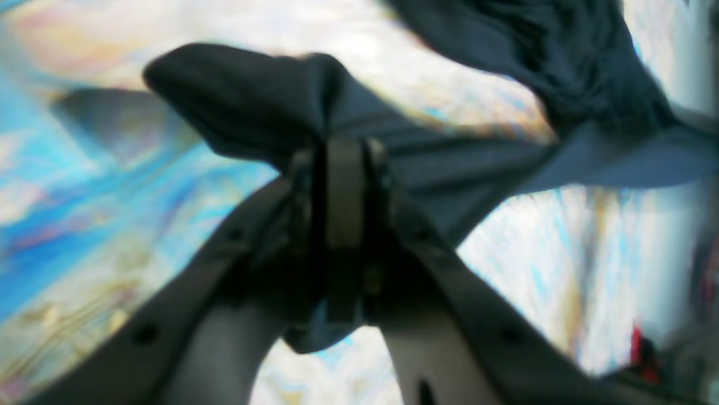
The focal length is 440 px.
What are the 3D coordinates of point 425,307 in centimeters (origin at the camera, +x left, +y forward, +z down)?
(-1.2, 7.9, 1.9)

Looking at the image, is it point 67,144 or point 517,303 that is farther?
point 517,303

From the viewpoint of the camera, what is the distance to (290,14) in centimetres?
21.3

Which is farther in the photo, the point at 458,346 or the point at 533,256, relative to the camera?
the point at 533,256

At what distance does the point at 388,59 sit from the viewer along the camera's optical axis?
264 mm

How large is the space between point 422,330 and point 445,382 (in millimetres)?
11

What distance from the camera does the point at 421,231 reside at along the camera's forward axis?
3.44 inches

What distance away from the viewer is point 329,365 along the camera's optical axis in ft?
0.800

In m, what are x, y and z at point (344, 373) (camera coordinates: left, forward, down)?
(0.009, 0.253, 0.098)

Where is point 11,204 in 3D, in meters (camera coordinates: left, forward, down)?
(0.114, 0.137, 0.001)

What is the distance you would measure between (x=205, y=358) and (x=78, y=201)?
0.385ft

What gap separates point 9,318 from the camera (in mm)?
137

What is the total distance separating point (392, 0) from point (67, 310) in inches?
9.15

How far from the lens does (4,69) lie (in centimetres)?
13.5

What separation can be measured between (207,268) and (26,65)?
0.393 ft

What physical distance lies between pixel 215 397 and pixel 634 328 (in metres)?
0.819

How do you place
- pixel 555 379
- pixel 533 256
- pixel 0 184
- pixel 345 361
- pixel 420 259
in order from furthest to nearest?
pixel 533 256 > pixel 345 361 > pixel 0 184 > pixel 420 259 > pixel 555 379

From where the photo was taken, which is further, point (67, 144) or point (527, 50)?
point (527, 50)

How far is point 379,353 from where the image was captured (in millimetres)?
274

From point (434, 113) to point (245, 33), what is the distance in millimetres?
148

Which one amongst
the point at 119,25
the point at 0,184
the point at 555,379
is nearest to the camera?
the point at 555,379

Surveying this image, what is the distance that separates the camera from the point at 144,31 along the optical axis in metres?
0.165

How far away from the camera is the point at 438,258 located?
0.080m
